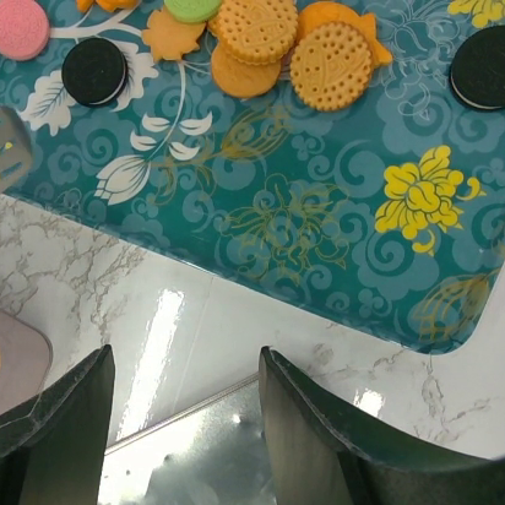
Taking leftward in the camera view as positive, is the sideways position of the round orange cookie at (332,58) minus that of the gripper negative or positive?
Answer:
negative
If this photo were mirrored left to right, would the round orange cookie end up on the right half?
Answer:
no
